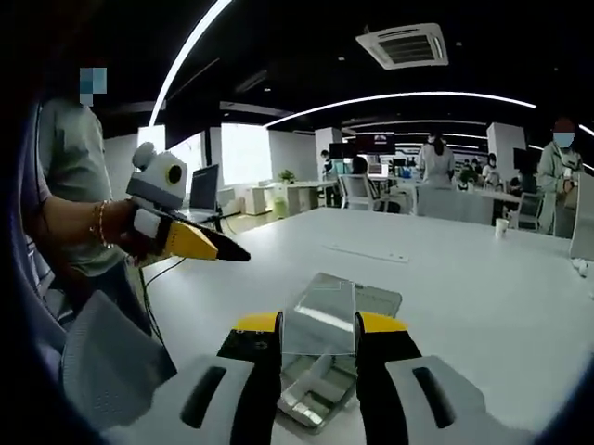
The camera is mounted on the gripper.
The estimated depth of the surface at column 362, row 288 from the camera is 1.0 feet.
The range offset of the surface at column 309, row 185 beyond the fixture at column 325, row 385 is 12.8 feet.
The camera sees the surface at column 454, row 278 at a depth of 1.3 feet.
